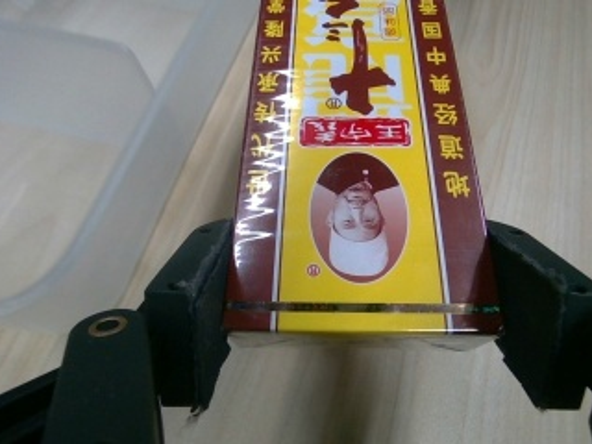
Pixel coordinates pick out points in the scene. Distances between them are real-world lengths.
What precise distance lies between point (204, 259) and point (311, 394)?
0.287 ft

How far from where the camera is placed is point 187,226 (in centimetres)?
17.1

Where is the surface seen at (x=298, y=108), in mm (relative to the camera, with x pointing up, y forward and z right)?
(27, 96, 1)

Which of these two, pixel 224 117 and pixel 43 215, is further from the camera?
pixel 224 117

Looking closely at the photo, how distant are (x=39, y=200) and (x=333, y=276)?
0.506 feet

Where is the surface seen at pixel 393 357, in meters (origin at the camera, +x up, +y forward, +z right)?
(-0.050, 0.145, 0.036)

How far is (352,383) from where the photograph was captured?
0.463 ft

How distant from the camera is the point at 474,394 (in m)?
0.14

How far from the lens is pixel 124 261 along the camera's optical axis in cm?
14.9

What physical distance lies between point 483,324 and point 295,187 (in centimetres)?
4.6

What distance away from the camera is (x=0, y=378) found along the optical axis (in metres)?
0.14

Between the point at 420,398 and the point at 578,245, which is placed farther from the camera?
the point at 578,245

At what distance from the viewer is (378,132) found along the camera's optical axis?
92 mm

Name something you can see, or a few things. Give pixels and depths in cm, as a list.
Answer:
- yellow box (357, 174): 8.5 cm

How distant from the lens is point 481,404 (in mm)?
137

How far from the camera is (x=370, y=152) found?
0.09 meters

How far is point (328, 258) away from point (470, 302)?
28 millimetres
